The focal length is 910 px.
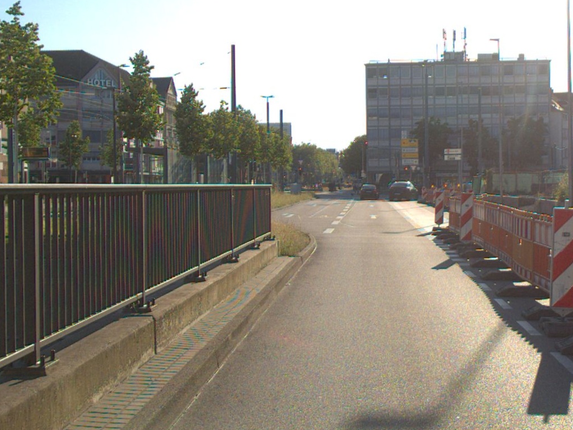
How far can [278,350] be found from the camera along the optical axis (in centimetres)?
847

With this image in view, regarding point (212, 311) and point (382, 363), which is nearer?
point (382, 363)

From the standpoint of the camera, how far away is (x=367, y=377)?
7.34 meters

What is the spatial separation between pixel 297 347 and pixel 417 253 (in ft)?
37.4

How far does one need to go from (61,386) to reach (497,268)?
1177 cm

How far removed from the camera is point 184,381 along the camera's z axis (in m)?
6.58

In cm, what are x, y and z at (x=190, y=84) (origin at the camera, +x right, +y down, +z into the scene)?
(-440, -572, 4258)

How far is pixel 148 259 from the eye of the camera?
25.9 ft

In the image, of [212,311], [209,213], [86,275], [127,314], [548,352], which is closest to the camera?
[86,275]

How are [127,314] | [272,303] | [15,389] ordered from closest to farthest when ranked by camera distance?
[15,389]
[127,314]
[272,303]

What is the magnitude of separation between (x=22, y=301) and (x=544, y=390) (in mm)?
3882

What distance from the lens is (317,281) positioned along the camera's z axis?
47.6 feet

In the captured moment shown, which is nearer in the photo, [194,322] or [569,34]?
[194,322]

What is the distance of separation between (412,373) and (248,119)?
56.0m

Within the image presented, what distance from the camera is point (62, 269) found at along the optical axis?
582 centimetres

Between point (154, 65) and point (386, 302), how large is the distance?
890 inches

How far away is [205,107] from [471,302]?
105ft

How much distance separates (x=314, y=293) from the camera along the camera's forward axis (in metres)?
12.9

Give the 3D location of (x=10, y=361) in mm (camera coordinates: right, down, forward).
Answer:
(-1443, 731, 5018)

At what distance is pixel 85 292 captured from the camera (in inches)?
245

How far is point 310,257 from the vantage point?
19.1 meters

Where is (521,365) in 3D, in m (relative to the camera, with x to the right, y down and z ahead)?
(2.02, 1.24, 7.74)

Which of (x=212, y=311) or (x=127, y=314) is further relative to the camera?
(x=212, y=311)
